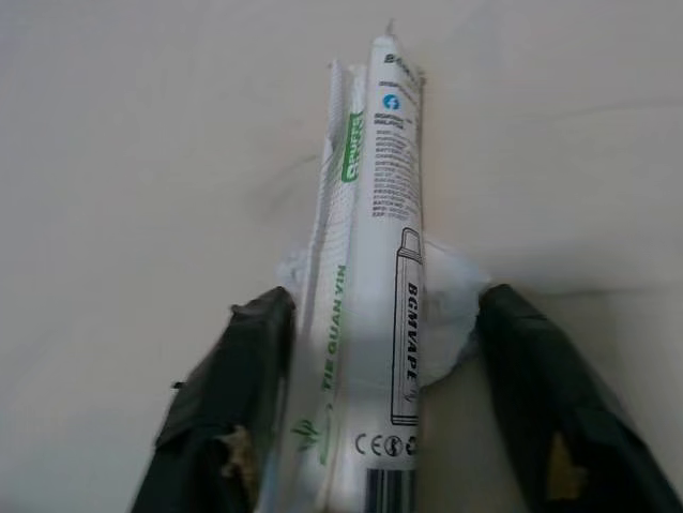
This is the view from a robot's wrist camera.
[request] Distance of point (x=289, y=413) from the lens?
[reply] 9.2 cm
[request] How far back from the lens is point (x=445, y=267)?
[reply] 10.6 cm
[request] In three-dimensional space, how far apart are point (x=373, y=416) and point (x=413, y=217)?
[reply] 4.5 cm
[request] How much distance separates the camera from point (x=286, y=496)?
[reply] 8.5 cm
